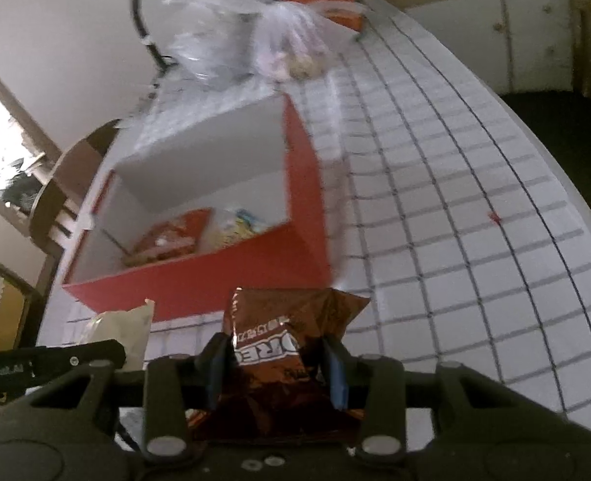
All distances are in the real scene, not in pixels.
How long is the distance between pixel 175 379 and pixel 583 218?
14.97 inches

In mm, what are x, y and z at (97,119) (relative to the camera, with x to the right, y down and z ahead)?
(-718, -452, 1140)

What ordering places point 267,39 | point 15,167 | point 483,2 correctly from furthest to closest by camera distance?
point 15,167 → point 483,2 → point 267,39

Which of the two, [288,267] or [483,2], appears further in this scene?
[483,2]

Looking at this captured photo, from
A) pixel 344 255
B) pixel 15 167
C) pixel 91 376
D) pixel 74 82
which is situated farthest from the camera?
pixel 15 167

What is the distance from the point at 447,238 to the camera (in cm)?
33.3

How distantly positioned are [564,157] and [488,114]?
49.0 centimetres

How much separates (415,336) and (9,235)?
2400 mm

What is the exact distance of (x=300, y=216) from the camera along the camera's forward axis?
303 mm

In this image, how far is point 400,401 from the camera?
7.1 centimetres

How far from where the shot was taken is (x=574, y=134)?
28.16 inches

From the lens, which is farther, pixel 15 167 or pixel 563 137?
pixel 15 167

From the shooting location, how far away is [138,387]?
3.19 inches

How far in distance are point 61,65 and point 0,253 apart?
53.64 inches

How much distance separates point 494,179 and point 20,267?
2397 mm

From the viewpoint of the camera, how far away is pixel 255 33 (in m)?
0.61

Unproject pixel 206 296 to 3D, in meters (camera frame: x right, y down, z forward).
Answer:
(-0.087, 0.054, 0.347)

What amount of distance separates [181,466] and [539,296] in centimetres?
31.4

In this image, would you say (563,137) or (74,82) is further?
(74,82)

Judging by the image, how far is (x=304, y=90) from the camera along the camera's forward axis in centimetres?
60.9

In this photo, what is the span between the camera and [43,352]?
133 mm

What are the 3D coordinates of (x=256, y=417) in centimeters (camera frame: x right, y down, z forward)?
(-1.3, 5.8, 10.9)

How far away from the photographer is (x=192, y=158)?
46.9cm
